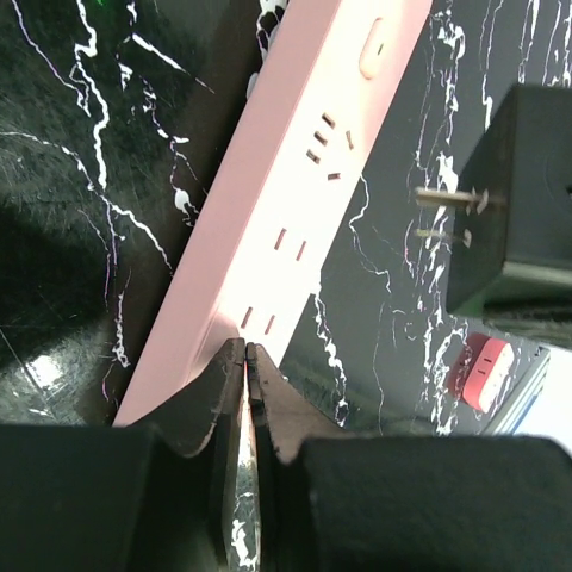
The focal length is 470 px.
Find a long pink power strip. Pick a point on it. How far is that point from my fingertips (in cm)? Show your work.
Where the fingertips would meet: pixel (241, 350), depth ≈ 14.9 cm
Long pink power strip: pixel (247, 277), depth ≈ 14.9 cm
Ahead = object depth - fingertip depth = 14.9 - 14.9 = 0.0 cm
Right of the fingertips ≈ 0.2 cm
Down from the fingertips ≈ -2.4 cm
Distance = sqrt(ahead^2 + right^2 + down^2) = sqrt(0.0^2 + 0.2^2 + (-2.4)^2) = 2.4 cm
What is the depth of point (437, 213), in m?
0.29
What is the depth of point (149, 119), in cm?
14.0
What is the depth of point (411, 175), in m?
0.25
